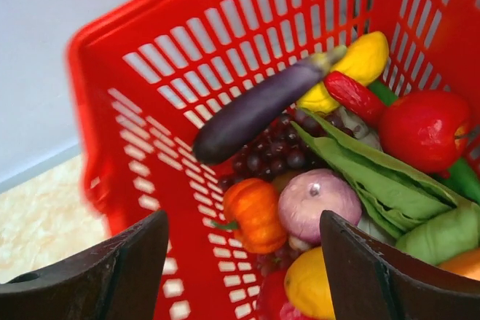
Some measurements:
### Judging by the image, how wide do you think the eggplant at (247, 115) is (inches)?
about 1.6 inches

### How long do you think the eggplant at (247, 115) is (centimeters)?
about 17.9 centimeters

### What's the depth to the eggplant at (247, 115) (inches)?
about 13.7 inches

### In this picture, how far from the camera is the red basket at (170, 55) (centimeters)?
about 29.3 centimeters

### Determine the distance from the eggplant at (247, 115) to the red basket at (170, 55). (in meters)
about 0.101 meters

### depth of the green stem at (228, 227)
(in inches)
about 13.2 inches

